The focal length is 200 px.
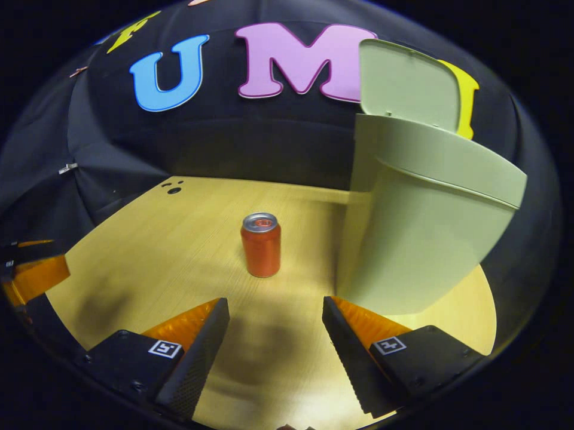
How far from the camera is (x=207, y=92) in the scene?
0.402 meters

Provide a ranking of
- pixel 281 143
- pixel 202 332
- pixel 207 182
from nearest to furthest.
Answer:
pixel 202 332 → pixel 281 143 → pixel 207 182

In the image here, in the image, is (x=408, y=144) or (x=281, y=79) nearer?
(x=408, y=144)

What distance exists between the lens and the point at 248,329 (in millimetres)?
226

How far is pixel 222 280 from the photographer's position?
0.306 metres

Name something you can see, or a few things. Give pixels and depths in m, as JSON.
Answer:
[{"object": "can", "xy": [261, 245], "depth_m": 0.279}, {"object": "bin", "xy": [422, 233], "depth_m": 0.142}]

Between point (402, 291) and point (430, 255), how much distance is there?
7.8 centimetres

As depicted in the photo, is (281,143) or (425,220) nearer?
(425,220)

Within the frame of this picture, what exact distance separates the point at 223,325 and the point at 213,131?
1.931 feet

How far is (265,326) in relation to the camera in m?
0.233

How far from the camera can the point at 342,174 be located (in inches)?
22.30

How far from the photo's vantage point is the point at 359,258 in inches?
8.12

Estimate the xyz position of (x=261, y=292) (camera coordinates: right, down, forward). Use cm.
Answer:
(-4.0, 14.4, 29.0)

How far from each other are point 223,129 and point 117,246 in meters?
0.485

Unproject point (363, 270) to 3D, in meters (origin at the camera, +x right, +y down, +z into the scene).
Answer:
(0.090, 0.071, 0.201)

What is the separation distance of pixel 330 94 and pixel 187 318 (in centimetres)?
52.3

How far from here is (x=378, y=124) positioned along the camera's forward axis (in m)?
0.134

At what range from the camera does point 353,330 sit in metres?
0.087
